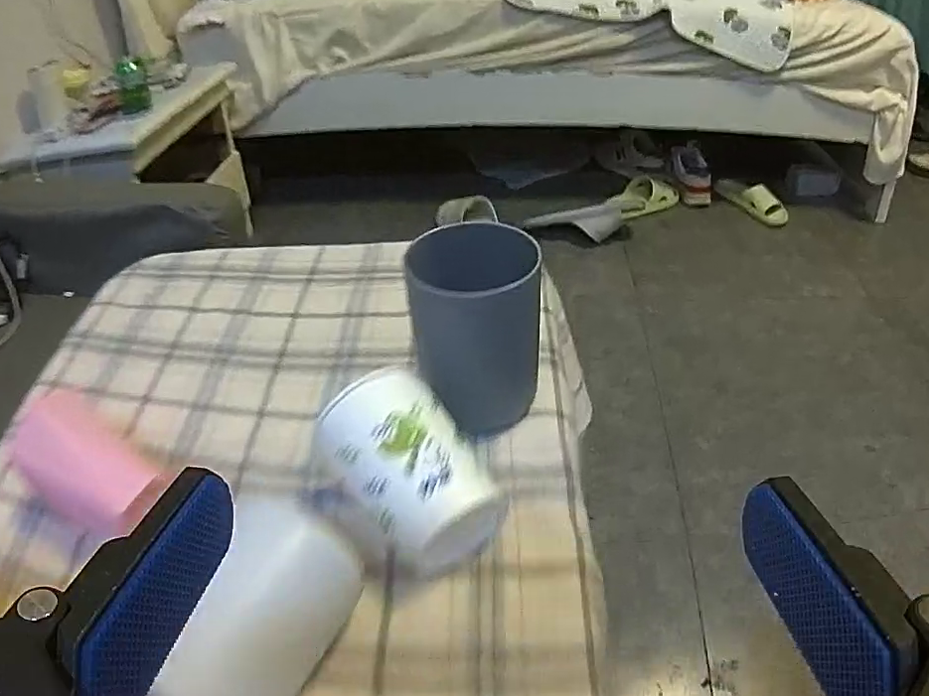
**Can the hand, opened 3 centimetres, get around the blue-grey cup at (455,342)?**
No

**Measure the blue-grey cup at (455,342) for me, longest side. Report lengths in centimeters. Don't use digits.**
Twelve centimetres

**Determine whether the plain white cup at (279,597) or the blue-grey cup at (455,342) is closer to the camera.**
The plain white cup

